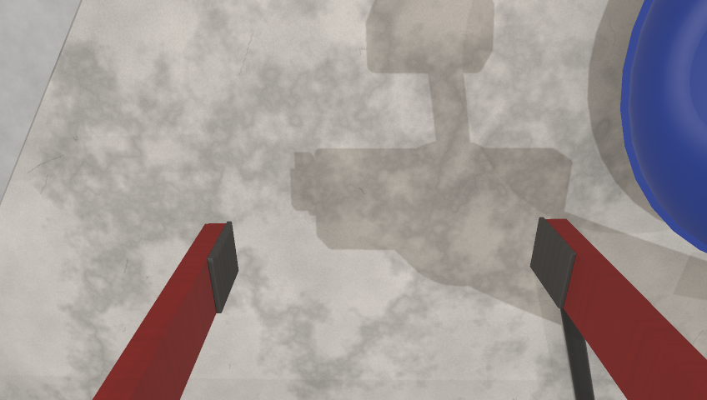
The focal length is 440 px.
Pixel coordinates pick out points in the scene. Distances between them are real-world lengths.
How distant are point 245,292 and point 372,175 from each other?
0.326ft

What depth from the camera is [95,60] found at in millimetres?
215

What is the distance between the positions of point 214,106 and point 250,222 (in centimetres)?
6.3

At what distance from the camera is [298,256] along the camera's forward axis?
0.240 m

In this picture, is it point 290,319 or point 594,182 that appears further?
point 290,319

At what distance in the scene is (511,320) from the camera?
0.245 meters

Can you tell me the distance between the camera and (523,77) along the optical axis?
0.680ft

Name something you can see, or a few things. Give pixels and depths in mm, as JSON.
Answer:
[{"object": "pen", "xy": [578, 359], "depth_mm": 239}]

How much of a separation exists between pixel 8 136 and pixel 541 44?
1.168 metres

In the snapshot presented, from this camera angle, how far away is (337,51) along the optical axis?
0.682ft

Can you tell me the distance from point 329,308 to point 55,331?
0.167m

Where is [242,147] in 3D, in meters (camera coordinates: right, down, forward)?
(-0.057, -0.027, 0.224)

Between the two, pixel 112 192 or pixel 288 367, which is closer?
pixel 112 192

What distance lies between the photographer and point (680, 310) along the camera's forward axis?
0.238m

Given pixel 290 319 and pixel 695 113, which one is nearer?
pixel 695 113

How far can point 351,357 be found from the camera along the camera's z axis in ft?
0.846

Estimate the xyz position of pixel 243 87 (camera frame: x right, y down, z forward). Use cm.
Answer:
(-5.4, -5.5, 21.5)

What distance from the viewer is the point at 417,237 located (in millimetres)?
234
